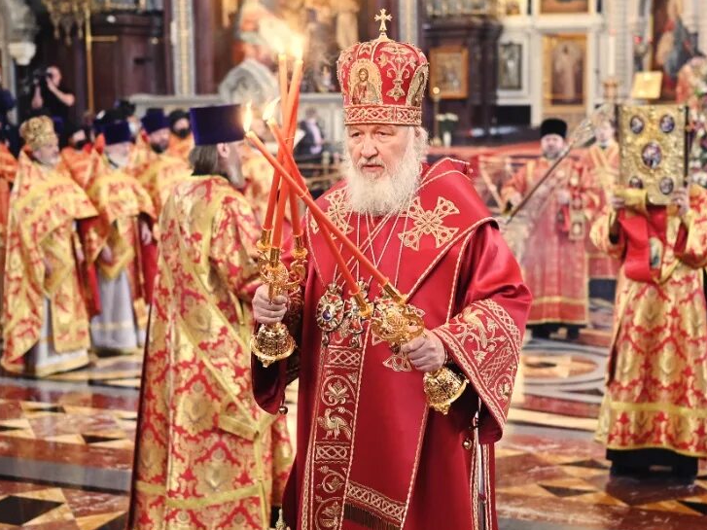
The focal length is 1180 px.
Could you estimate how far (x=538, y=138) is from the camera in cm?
1972

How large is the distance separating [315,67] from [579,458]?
49.1ft

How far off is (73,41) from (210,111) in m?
15.8

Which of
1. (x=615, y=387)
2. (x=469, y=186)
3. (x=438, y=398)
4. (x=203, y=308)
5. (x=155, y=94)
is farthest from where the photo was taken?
(x=155, y=94)

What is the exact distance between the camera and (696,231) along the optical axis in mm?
5656

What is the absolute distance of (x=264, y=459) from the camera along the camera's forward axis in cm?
487

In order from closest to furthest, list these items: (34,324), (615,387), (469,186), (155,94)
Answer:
(469,186) → (615,387) → (34,324) → (155,94)

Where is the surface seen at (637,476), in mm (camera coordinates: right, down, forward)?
(1439, 1071, 5948)

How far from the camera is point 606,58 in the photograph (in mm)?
19696

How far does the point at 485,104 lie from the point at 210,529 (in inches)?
629

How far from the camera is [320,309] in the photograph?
2860mm

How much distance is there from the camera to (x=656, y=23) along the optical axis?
1912 centimetres

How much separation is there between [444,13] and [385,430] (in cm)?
1713

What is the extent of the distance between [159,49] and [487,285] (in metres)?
18.1

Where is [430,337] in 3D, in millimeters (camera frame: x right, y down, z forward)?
(178, 169, 2742)

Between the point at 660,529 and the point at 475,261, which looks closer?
the point at 475,261

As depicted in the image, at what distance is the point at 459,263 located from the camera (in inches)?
123

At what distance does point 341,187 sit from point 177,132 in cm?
870

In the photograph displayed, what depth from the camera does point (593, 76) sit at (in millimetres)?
20075

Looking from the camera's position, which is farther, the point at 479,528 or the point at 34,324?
the point at 34,324

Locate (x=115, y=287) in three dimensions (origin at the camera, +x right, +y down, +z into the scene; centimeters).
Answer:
(-184, 17, 937)

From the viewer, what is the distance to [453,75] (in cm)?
1971

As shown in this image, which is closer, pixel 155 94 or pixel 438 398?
pixel 438 398
